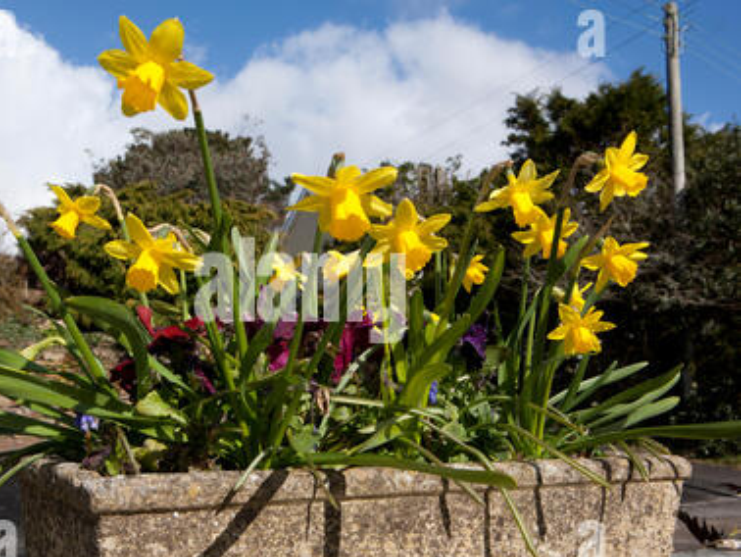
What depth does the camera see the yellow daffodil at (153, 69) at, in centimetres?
57.7 centimetres.
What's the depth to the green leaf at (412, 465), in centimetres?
61.5 centimetres.
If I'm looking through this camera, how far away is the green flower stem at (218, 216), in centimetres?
63.1 centimetres.
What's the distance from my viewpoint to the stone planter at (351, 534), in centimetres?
63.7 centimetres.
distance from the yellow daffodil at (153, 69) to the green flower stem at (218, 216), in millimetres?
102 millimetres.
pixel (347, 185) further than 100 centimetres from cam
No.
